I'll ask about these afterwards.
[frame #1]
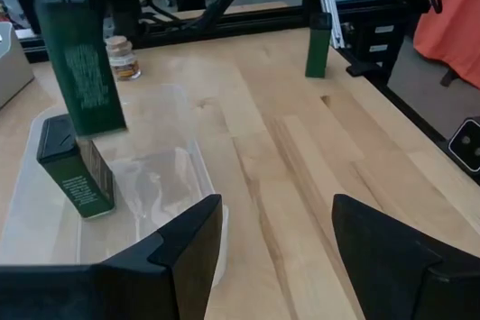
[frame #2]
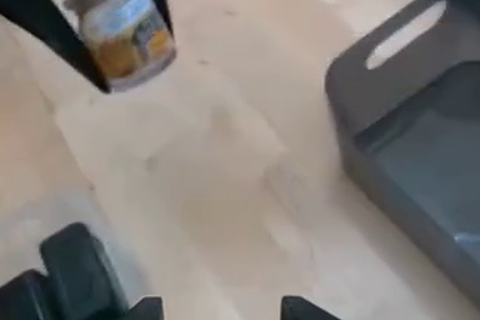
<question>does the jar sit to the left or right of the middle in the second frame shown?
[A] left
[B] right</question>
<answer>A</answer>
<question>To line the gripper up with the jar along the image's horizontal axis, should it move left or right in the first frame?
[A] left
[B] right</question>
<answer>A</answer>
